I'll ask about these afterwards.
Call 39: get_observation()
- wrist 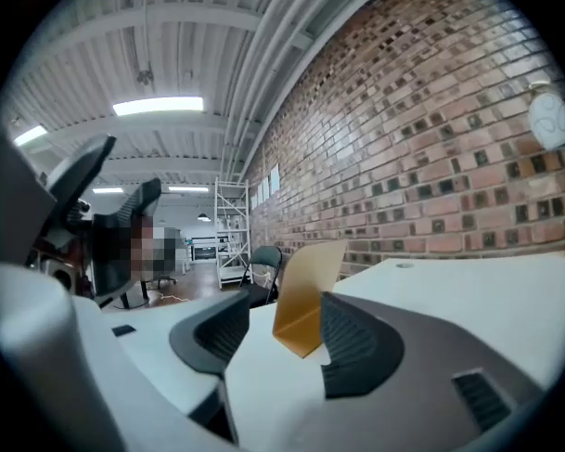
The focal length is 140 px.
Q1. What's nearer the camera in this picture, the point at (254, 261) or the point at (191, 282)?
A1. the point at (254, 261)

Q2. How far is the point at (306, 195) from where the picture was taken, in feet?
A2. approximately 3.2 feet

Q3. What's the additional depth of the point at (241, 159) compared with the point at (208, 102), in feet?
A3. approximately 5.3 feet

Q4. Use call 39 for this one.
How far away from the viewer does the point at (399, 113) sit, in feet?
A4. approximately 1.2 feet

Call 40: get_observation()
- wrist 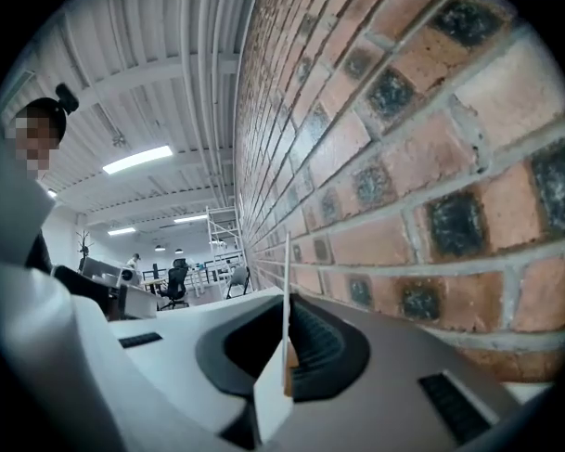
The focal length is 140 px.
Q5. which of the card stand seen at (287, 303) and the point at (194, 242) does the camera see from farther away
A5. the point at (194, 242)

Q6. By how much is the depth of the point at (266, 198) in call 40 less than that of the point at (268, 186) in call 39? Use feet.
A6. 3.7 feet

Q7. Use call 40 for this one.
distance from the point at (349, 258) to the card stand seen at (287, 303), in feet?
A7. approximately 0.4 feet

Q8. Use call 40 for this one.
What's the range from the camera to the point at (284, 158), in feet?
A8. approximately 1.0 feet

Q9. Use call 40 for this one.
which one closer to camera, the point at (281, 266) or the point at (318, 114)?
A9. the point at (318, 114)

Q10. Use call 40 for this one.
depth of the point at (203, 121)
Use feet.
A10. approximately 4.6 feet

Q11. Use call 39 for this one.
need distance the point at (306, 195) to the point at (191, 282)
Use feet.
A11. approximately 9.3 feet

